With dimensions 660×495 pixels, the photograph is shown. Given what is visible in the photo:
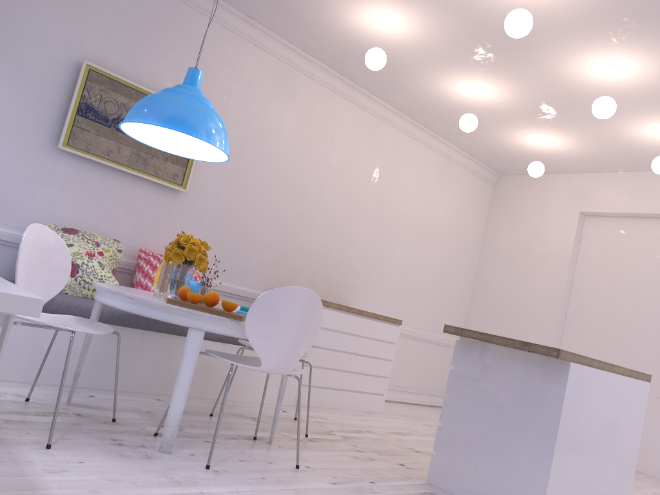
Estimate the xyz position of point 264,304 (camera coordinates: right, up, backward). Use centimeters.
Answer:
(-29, -26, -256)

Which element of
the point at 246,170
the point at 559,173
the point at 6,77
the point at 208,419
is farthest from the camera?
the point at 559,173

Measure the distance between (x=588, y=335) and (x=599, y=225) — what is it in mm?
1213

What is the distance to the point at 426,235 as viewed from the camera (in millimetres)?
6424

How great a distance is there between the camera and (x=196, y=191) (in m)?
4.54

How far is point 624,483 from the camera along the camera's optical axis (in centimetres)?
320

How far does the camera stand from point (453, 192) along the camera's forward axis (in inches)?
263

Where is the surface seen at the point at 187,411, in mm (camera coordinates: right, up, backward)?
(-841, -967, -3368)

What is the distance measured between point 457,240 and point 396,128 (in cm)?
165

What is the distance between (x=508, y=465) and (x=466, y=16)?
2.87 m

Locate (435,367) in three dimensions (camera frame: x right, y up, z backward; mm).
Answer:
(1235, -1401, -6698)

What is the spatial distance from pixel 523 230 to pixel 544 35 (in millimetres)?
3229

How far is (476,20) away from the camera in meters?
3.92

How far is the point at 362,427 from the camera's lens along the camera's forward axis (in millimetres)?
4186

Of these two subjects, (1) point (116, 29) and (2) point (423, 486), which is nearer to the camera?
(2) point (423, 486)

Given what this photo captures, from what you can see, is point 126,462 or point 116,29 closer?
point 126,462

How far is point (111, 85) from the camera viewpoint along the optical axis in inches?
157

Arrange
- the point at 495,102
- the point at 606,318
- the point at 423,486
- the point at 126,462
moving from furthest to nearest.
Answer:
the point at 606,318
the point at 495,102
the point at 423,486
the point at 126,462

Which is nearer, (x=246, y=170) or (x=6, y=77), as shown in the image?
(x=6, y=77)

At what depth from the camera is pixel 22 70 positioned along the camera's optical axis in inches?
145

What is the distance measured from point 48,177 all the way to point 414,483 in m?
3.00

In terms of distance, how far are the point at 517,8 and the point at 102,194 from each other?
308 centimetres

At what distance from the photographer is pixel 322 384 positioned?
463 centimetres
